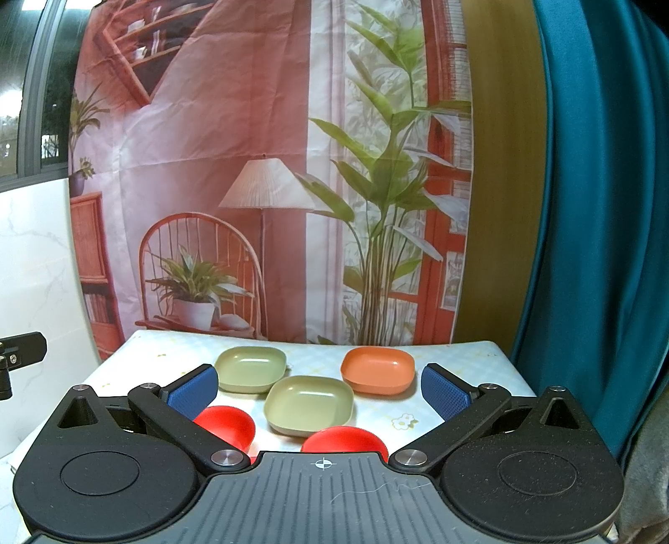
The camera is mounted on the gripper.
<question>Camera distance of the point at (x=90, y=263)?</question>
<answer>0.866 meters</answer>
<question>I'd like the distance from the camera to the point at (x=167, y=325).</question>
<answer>0.896 meters</answer>
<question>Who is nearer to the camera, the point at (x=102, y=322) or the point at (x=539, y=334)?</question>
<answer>the point at (x=539, y=334)</answer>
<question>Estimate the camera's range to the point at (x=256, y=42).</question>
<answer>0.563 meters</answer>
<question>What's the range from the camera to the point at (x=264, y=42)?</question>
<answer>0.561 meters</answer>
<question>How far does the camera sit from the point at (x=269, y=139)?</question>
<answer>0.656 meters</answer>
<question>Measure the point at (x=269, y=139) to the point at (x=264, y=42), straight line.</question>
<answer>0.265 meters</answer>
